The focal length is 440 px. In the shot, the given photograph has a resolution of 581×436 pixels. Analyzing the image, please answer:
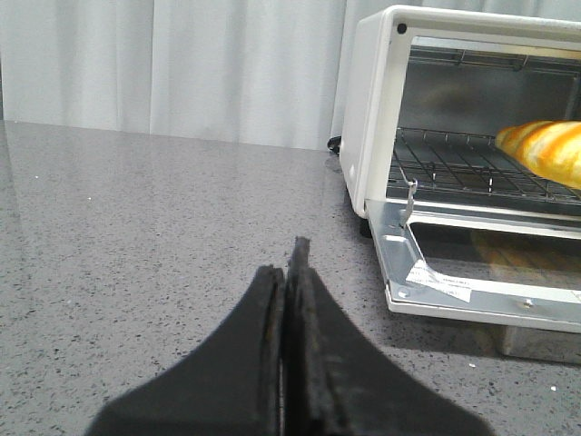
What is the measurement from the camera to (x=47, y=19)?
71.7 centimetres

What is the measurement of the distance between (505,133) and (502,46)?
13.1cm

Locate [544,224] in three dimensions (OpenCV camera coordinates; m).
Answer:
(0.219, 0.023, 0.389)

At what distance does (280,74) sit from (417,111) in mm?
252

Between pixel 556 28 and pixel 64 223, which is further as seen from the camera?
pixel 64 223

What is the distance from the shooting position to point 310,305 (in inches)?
3.81

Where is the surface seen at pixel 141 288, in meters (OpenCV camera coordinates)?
(-0.105, 0.064, 0.314)

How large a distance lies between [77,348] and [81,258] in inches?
4.41

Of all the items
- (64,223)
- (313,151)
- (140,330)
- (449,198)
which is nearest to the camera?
(140,330)

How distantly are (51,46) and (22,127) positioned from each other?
0.144m

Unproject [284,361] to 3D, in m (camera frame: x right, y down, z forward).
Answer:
(-0.002, 0.038, 0.103)

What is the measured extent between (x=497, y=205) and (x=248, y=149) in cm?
43.6

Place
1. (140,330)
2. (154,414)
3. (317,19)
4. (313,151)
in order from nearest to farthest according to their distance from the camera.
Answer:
(154,414) → (140,330) → (317,19) → (313,151)

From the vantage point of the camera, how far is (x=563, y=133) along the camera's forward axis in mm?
377

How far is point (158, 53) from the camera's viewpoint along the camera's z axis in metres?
0.733

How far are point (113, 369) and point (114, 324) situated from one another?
4.0 centimetres

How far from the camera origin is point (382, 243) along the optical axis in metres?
0.327

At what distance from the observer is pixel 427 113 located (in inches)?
23.94

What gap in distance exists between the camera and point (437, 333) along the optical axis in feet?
0.962

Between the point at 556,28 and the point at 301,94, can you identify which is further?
the point at 301,94

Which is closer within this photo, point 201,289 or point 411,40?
point 201,289

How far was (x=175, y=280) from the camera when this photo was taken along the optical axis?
0.329m

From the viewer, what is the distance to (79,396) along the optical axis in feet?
0.717
